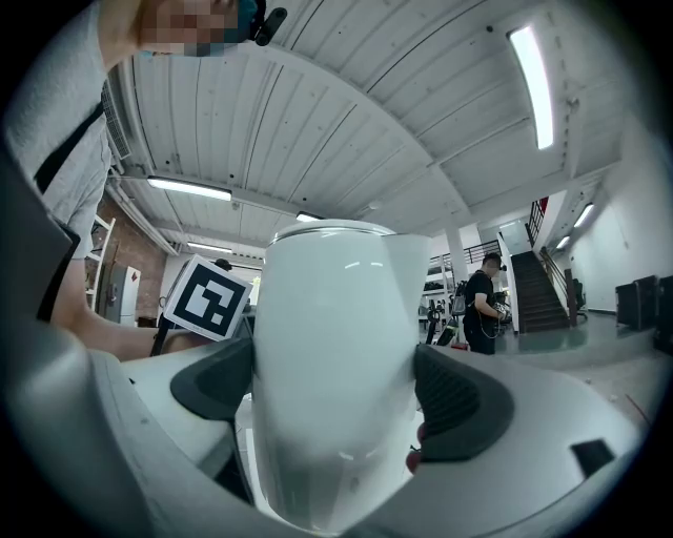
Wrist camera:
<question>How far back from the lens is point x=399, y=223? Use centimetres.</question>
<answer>285.4 centimetres</answer>
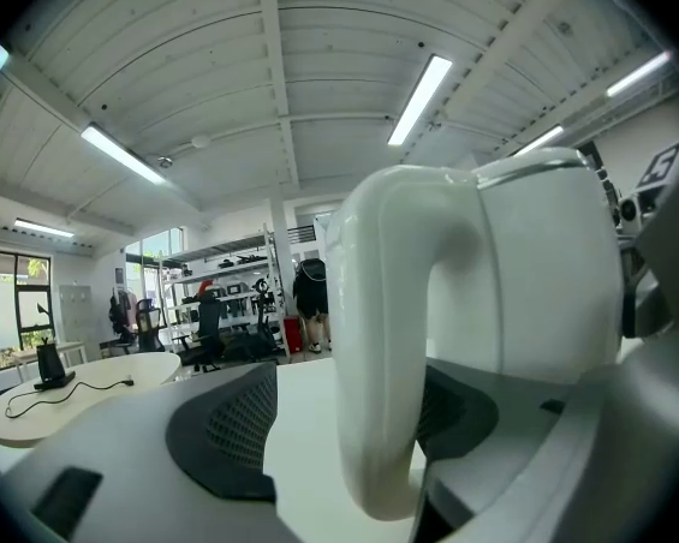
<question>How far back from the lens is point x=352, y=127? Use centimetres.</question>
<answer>190.1 centimetres</answer>
